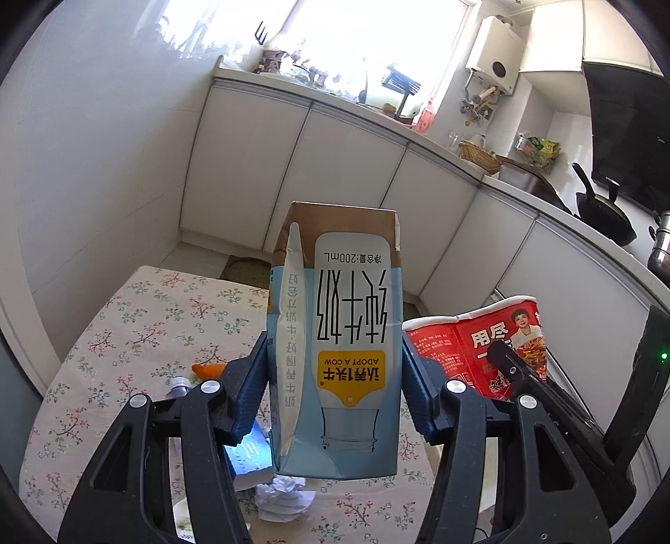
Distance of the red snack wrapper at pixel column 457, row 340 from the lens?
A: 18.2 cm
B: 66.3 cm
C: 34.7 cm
A: 18.2 cm
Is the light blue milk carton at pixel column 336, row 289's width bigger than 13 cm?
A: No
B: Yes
A: No
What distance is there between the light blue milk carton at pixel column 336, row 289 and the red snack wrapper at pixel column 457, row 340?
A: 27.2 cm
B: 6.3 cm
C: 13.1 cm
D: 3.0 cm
C: 13.1 cm
